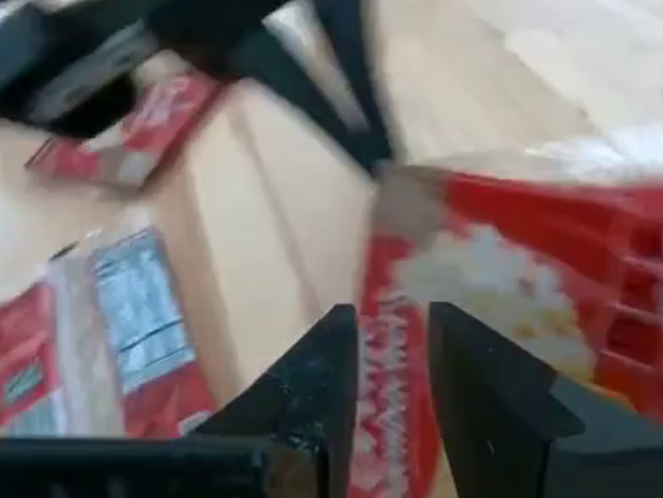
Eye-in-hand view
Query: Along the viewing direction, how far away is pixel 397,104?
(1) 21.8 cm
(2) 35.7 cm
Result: 2
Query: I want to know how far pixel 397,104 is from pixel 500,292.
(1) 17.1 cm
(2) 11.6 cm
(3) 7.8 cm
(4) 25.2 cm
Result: 4
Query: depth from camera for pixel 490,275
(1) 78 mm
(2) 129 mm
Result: 2
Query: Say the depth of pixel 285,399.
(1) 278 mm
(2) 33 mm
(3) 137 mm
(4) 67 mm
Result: 4
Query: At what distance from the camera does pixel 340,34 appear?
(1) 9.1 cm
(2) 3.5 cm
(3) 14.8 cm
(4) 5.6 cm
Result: 3
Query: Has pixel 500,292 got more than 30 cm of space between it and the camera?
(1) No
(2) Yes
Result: 1
